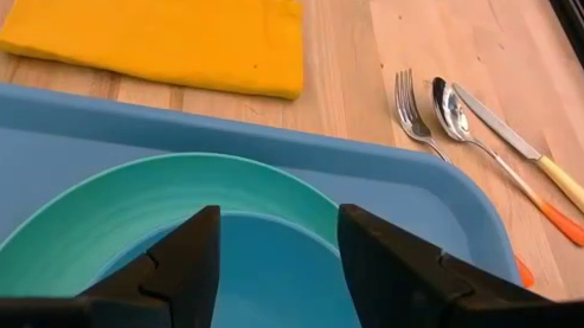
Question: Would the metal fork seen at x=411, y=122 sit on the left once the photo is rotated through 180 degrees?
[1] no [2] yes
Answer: [2] yes

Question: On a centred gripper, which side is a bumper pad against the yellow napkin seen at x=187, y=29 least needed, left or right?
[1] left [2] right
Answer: [2] right

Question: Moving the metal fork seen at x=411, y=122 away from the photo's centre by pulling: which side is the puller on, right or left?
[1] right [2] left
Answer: [1] right

